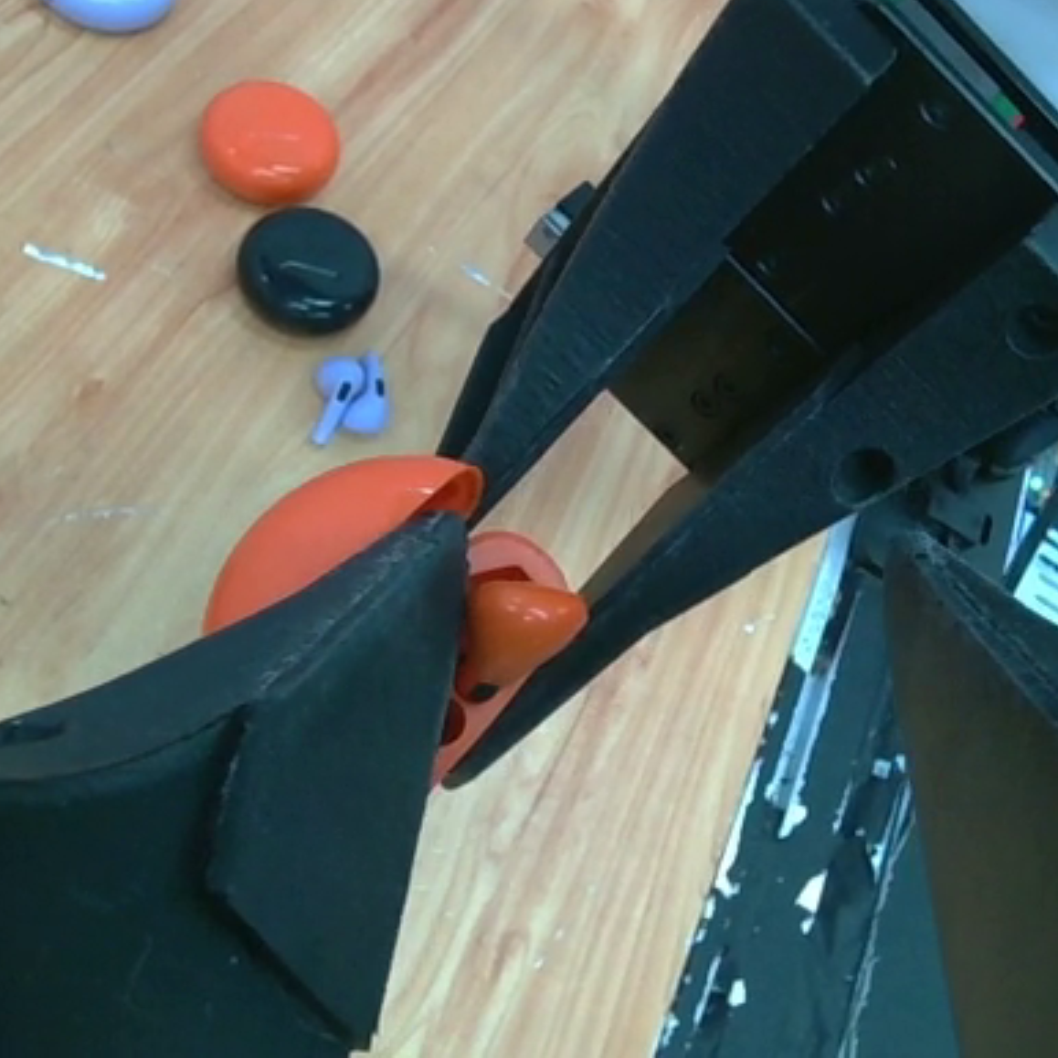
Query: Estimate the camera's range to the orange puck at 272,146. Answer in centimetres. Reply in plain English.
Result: From the lens, the orange puck at 272,146 is about 38.7 cm away.
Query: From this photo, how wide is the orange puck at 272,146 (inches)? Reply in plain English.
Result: The orange puck at 272,146 measures 1.9 in across.
